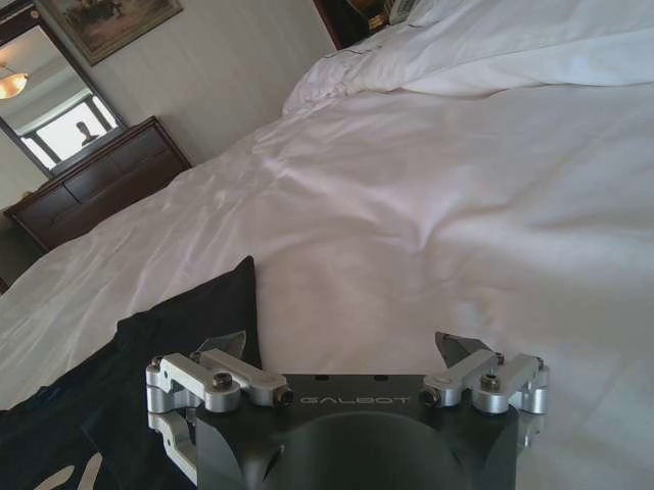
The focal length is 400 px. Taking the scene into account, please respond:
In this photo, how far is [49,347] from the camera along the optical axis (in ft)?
1.864

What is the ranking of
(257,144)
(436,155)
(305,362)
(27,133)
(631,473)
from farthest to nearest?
(27,133) > (257,144) > (436,155) > (305,362) > (631,473)

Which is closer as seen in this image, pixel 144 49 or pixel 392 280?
pixel 392 280

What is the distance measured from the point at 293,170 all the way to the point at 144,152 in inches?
97.52

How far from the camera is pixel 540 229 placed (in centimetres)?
24.8

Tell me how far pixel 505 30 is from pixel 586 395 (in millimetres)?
418

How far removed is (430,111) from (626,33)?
0.774 ft

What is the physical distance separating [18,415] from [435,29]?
2.482 ft

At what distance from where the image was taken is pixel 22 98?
9.234 feet

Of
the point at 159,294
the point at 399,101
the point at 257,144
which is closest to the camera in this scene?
the point at 159,294

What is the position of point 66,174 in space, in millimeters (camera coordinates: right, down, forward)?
(-1708, -497, 2652)

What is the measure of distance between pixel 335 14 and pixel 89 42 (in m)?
1.853

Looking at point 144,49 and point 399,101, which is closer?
point 399,101

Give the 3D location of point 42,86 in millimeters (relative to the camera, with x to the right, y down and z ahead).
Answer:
(-2000, -1159, 2830)

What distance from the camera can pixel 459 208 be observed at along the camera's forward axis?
30.9 cm

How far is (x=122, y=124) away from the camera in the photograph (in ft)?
9.927

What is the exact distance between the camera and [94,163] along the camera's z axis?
268.4 centimetres

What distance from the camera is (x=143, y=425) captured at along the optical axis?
29.6 centimetres

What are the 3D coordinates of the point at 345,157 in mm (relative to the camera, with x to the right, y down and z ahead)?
(32, -125, 553)

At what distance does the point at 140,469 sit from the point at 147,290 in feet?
1.030

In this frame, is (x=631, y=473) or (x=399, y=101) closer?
(x=631, y=473)

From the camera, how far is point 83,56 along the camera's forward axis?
9.436 feet

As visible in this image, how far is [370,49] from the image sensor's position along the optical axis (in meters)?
1.148
